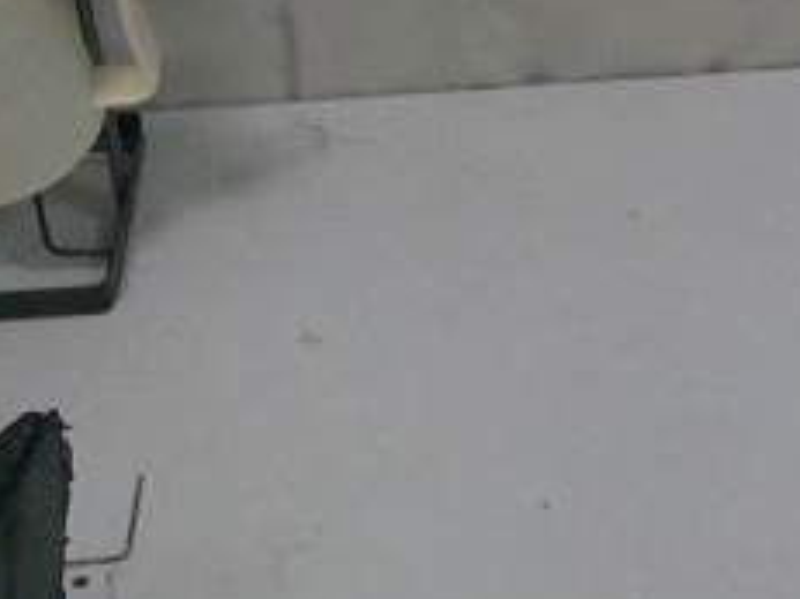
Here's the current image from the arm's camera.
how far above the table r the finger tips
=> 26.4 centimeters
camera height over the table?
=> 33.5 centimeters
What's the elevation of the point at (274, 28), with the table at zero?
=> 4.7 centimeters
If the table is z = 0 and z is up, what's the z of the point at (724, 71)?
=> 0.0 centimeters
